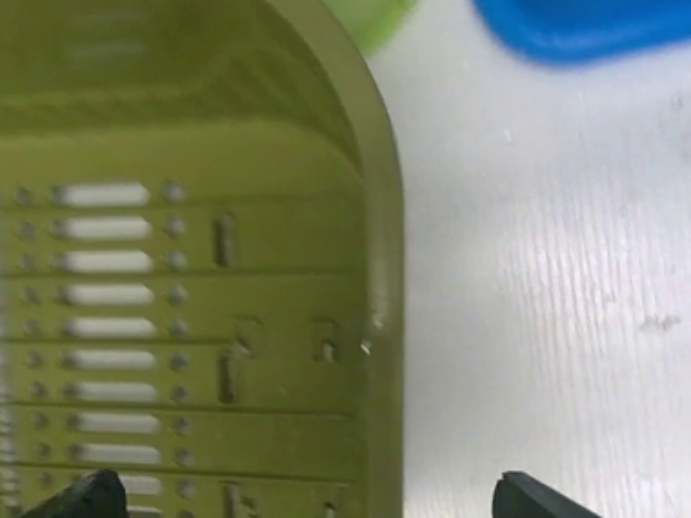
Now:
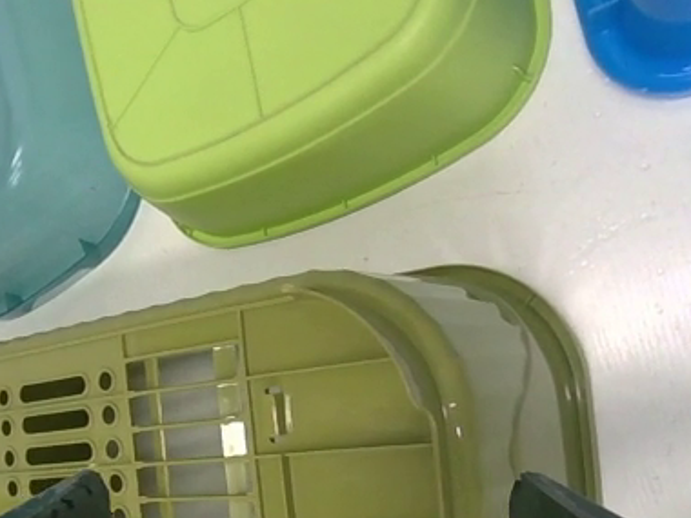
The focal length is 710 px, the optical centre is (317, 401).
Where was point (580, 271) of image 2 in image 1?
[428, 243]
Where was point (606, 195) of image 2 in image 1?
[465, 162]
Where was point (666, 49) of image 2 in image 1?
[552, 12]
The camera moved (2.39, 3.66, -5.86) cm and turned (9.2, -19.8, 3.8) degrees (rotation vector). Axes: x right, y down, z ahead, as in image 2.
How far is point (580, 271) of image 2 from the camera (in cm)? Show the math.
In image 1: (428, 243)
Lens distortion: small
Without the rotation = (428, 243) rotated by (-9.2, 19.8, -3.8) degrees = (691, 332)
Parallax in x = 691 - 580 = 111 px
Pixels from centre = 691 - 317 = 374 px
Depth = (focal length * move right - pixels from centre * move ahead) / parallax = (710 * 2.39 - 374 * (-5.86)) / 111 = (1696.9 - (-2191.64)) / 111 = 3888.54 / 111 = 35.0 cm
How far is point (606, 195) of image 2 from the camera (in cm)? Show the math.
In image 1: (465, 162)
Lens distortion: small
Without the rotation = (465, 162) rotated by (-9.2, 19.8, -3.8) degrees = (724, 242)
Parallax in x = 724 - 606 = 118 px
Pixels from centre = 724 - 317 = 407 px
Depth = (focal length * move right - pixels from centre * move ahead) / parallax = (710 * 2.39 - 407 * (-5.86)) / 118 = (1696.9 - (-2385.02)) / 118 = 4081.92 / 118 = 34.6 cm
